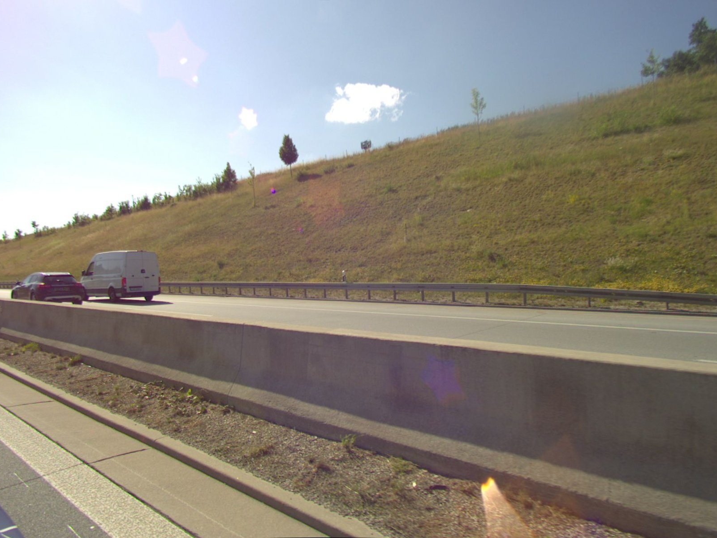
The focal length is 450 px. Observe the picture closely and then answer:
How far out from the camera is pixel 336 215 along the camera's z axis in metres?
37.0

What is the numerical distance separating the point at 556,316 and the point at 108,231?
262 feet

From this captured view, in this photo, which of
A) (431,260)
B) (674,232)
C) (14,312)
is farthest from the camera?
(431,260)

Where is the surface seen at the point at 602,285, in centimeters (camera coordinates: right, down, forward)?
(860, 56, 1649)

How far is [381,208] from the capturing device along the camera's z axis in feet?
113

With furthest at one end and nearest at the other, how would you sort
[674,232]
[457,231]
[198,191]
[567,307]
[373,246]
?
1. [198,191]
2. [373,246]
3. [457,231]
4. [674,232]
5. [567,307]

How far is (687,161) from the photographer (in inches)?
963

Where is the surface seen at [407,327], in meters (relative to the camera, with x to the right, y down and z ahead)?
(1.10, 1.31, 10.32)

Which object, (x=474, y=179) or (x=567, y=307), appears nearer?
(x=567, y=307)

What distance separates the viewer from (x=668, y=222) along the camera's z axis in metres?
19.0

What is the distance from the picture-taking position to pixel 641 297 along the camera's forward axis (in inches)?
549

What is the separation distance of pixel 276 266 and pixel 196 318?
664 inches

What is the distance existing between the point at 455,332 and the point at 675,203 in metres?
16.0

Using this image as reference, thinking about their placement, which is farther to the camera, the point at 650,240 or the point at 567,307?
the point at 650,240

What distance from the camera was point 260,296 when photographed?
24.6 metres

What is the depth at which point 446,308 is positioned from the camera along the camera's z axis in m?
16.0

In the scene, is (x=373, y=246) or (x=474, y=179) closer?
(x=373, y=246)

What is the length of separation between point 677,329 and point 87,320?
11509 mm

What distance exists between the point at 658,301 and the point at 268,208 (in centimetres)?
4100

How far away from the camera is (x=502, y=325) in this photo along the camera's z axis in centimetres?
1080

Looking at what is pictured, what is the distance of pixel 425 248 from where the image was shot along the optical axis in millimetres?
24295

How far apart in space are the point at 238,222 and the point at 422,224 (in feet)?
83.0

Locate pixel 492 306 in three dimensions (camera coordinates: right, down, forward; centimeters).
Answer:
(474, 131, 1629)
